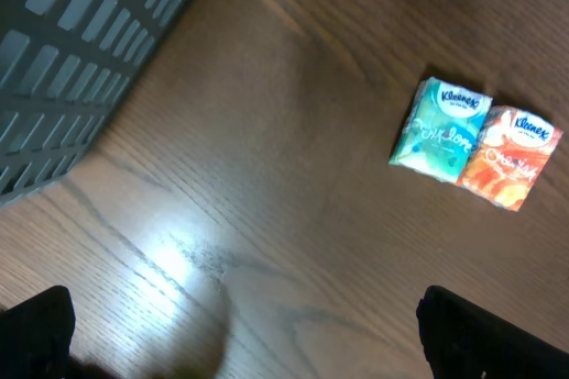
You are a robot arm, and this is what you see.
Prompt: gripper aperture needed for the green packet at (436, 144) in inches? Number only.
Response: 2.2

